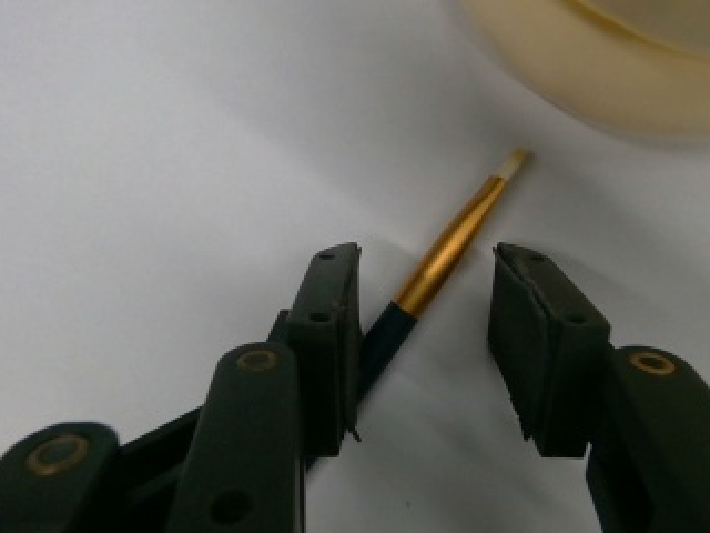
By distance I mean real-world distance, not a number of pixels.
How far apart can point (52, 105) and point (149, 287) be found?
0.054 metres

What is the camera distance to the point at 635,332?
10.3 centimetres

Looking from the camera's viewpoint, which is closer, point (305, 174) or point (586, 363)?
point (586, 363)

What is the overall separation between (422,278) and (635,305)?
48 millimetres

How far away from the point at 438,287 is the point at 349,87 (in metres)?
0.052

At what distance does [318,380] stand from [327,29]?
87 millimetres

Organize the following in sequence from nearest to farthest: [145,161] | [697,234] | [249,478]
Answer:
[249,478] → [697,234] → [145,161]

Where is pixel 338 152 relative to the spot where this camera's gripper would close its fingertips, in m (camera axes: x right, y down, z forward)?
(-0.020, -0.034, 0.005)

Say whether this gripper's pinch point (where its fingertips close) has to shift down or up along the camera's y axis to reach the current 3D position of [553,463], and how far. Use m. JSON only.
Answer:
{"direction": "down", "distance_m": 0.038}

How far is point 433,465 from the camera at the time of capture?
112 millimetres

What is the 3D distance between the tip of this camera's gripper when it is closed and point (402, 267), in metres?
0.008

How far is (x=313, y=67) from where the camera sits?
0.386 feet

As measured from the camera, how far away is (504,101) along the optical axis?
10.9 centimetres

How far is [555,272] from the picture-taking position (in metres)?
0.080

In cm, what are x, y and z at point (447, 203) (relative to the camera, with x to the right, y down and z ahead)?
(2.2, -1.5, 11.2)

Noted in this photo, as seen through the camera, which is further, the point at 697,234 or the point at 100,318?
the point at 100,318

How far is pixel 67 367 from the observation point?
0.128 meters

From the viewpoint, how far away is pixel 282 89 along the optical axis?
119 mm

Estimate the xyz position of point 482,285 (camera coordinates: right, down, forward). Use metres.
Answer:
(0.029, 0.004, 0.110)

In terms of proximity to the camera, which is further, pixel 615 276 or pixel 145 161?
pixel 145 161

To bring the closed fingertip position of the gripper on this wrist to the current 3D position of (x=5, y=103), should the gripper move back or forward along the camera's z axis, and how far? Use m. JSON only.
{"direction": "forward", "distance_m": 0.020}

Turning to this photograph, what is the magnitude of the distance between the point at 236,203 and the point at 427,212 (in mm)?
47

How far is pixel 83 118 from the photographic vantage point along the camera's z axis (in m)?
0.128

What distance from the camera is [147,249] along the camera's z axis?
12.5 cm

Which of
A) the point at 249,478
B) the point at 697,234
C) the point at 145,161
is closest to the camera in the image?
the point at 249,478

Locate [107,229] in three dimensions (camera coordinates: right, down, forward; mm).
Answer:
(-63, -9, 127)

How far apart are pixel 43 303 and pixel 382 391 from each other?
91 millimetres
